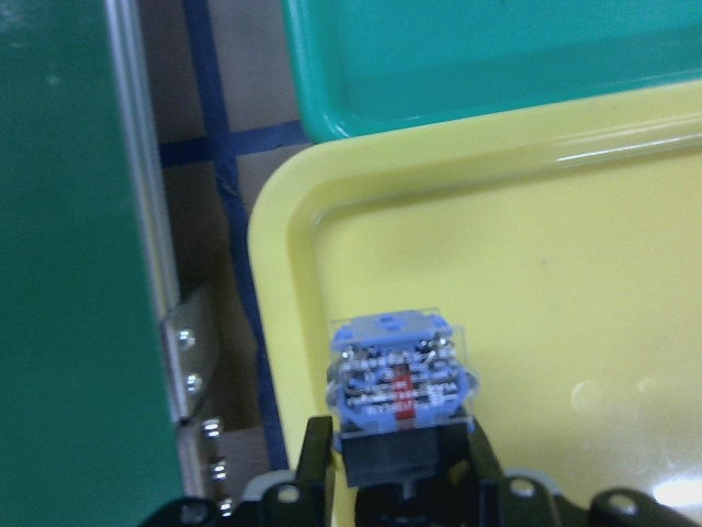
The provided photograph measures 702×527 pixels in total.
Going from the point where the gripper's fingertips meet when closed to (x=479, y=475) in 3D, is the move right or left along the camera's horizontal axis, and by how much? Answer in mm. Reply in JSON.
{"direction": "right", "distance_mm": 18}

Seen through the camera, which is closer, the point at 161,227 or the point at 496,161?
the point at 161,227

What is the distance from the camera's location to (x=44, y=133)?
5.68 inches

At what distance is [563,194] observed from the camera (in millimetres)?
227

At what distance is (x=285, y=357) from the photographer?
0.655ft

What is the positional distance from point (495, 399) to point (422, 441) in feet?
0.378

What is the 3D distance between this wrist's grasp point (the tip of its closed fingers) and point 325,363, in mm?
64

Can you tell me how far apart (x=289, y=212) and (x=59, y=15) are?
92 mm

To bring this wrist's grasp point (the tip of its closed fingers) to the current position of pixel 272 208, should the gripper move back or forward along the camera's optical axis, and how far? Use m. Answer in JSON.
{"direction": "forward", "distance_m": 0.031}

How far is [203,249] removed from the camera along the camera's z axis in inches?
8.69

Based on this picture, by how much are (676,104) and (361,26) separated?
0.128 metres

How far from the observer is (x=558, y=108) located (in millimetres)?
194

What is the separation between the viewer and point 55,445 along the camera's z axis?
156 millimetres

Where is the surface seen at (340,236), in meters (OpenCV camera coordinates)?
(-0.006, -0.012, 0.223)

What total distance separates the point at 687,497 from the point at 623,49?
216 mm

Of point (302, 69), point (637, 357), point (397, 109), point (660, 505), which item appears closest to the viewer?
point (660, 505)

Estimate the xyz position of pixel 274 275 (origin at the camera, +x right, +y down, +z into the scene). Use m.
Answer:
(-0.030, 0.004, 0.195)

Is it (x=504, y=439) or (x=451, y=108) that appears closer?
(x=451, y=108)

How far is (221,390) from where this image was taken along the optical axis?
227mm

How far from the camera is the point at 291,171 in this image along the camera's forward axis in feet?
0.624

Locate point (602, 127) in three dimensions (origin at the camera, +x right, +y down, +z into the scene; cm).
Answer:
(9.6, -5.2, 19.7)

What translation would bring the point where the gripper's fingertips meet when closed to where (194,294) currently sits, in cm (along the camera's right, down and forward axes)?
(-7.1, -4.6, 3.1)

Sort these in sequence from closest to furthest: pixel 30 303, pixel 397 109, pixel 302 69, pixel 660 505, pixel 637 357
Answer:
pixel 660 505
pixel 30 303
pixel 302 69
pixel 397 109
pixel 637 357

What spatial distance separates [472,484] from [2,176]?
0.505 ft

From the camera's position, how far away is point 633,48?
8.73 inches

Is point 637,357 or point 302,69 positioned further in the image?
point 637,357

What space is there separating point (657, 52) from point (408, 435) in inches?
7.98
